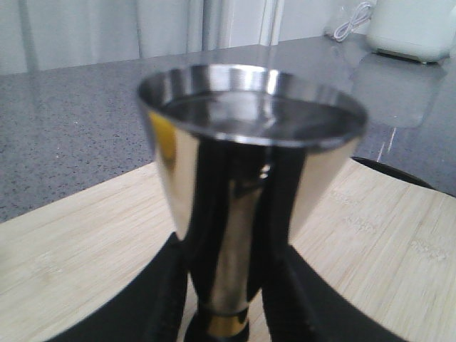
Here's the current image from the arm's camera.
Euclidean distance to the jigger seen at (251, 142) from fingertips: 7.0 centimeters.
